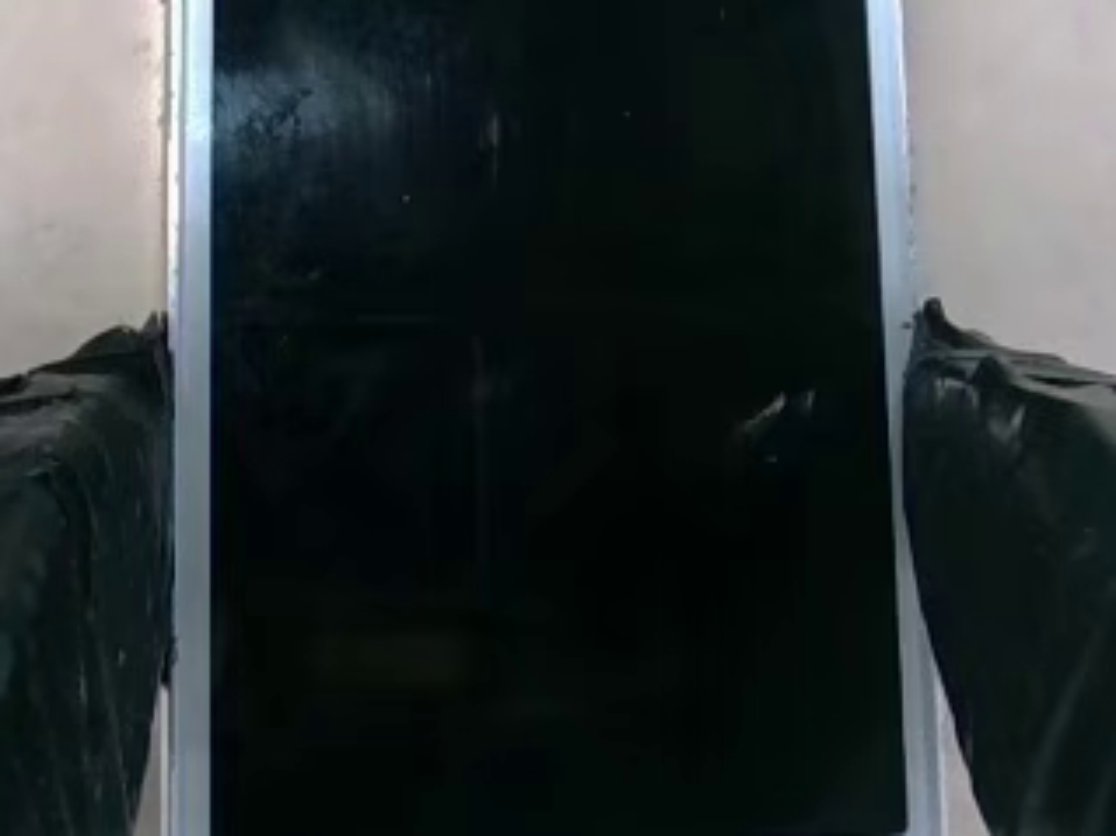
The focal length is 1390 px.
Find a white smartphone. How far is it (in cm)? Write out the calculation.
Pixel: (558, 788)
Endpoints: (173, 288), (911, 288)
Size in pixels = 911 - 173 = 738 px
True size ≈ 5.4 cm
Distance = focal length · true size / size in pixels = 1390 · 5.4 / 738 = 10.2 cm
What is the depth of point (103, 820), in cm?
7.8
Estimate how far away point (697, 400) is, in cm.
9.8
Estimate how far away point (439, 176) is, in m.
0.099
